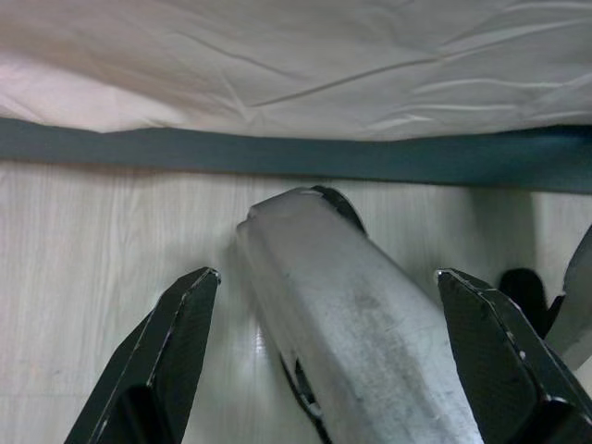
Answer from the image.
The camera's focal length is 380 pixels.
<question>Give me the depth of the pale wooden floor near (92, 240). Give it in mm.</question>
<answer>514 millimetres.</answer>
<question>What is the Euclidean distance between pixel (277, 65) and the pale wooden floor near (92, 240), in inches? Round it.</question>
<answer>Approximately 16 inches.</answer>
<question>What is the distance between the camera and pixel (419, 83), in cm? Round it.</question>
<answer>The depth is 26 centimetres.</answer>
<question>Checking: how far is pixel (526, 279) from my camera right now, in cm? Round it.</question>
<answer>About 55 centimetres.</answer>
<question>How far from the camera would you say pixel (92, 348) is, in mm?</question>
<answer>About 487 millimetres.</answer>
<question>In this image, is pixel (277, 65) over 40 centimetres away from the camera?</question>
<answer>no</answer>
